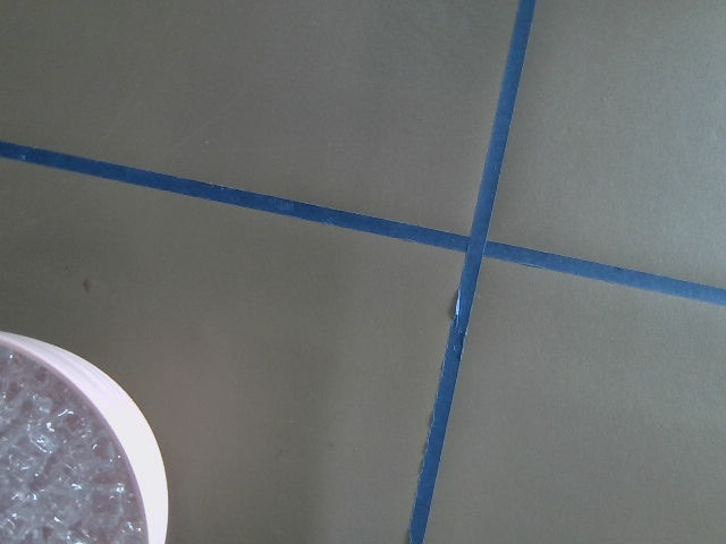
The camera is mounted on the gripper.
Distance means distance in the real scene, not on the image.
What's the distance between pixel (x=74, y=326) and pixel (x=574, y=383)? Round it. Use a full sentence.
The direct distance between pixel (x=74, y=326) and pixel (x=574, y=383) works out to 32 centimeters.

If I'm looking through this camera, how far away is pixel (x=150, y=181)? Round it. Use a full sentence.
Pixel (x=150, y=181) has a depth from the camera of 33 centimeters.

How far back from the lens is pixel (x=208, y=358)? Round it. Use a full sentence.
Pixel (x=208, y=358) lies at roughly 33 centimeters from the camera.

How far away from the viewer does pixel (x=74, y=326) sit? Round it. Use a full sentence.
Pixel (x=74, y=326) appears at a camera distance of 33 centimeters.

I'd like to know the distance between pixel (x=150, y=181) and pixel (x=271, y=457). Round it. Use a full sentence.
The actual distance between pixel (x=150, y=181) and pixel (x=271, y=457) is close to 19 centimeters.

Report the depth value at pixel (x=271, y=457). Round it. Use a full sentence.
Pixel (x=271, y=457) has a depth from the camera of 33 centimeters.

